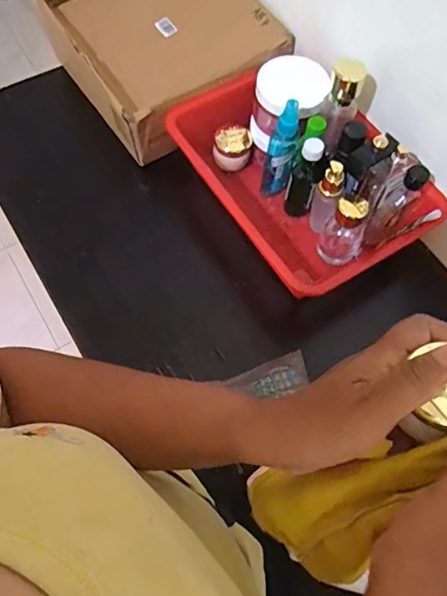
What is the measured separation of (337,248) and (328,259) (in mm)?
19

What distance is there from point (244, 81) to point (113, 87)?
189 mm

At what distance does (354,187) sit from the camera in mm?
569

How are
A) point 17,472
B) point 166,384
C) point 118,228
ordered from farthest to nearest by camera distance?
point 118,228
point 166,384
point 17,472

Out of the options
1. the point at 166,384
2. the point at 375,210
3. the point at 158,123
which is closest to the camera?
the point at 166,384

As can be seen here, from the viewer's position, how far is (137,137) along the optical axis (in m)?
0.629

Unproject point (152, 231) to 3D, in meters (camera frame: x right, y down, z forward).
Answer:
(-0.103, -0.096, 0.691)

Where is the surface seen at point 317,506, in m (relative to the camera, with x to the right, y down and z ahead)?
(0.061, 0.135, 0.307)

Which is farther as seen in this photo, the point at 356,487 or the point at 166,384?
the point at 166,384

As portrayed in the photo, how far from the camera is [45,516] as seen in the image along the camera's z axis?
18.3cm

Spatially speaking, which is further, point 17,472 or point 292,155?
point 292,155

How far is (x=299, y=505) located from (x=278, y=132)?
431mm

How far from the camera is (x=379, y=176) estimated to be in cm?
55.4

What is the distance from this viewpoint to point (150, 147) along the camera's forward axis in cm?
65.3

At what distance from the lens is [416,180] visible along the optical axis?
528 millimetres

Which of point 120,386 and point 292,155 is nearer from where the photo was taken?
point 120,386

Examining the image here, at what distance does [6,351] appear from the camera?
0.337 meters

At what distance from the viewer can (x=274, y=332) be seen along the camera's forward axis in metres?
0.643

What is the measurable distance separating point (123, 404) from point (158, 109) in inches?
16.76

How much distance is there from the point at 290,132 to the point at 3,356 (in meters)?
0.413

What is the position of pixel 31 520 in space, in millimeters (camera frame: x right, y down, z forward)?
(-73, 84, 177)

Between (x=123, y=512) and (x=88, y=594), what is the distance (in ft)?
0.131

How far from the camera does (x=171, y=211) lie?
691 mm
